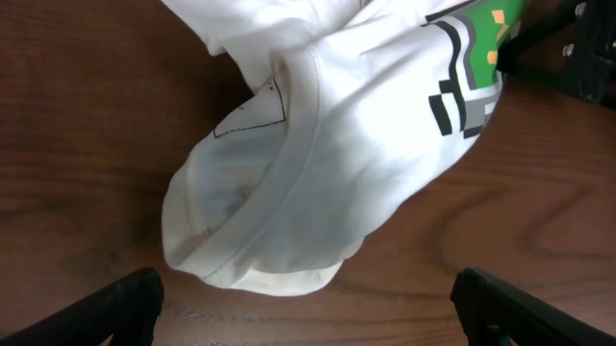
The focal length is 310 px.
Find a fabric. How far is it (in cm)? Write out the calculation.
Pixel: (369, 113)
Opposite edges: (276, 57), (407, 196)
Span in pixels = sqrt((407 - 276)**2 + (196 - 57)**2) = 191 px
Real span ~ 10.6 cm
Depth = focal length * real span / span in pixels = 310 * 10.6 / 191 = 17.2 cm
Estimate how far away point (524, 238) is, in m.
0.256
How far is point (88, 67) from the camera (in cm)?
17.6
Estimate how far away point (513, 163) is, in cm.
26.8
